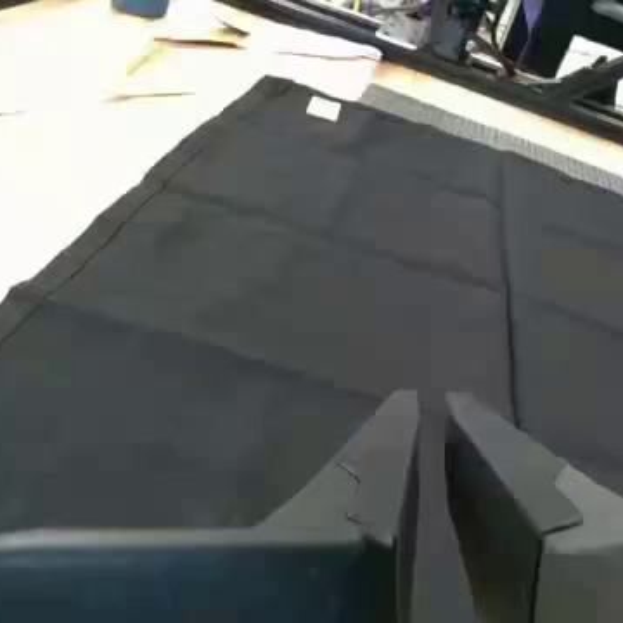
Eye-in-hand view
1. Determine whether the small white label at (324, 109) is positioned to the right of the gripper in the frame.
No.
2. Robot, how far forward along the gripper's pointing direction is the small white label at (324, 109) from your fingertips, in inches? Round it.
Approximately 15 inches.
